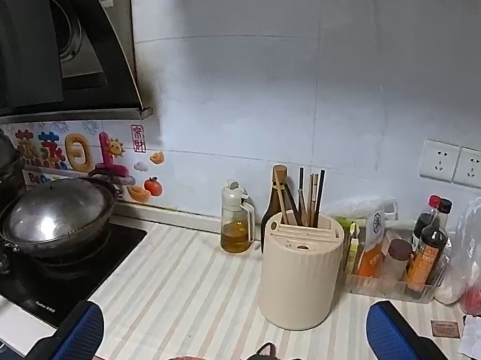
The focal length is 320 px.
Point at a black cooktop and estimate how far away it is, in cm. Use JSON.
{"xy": [47, 292], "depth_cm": 68.3}
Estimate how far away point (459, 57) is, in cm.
49.8
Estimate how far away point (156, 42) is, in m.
0.696
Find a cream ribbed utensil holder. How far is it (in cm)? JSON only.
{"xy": [301, 259], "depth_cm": 52.2}
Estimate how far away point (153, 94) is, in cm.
77.3
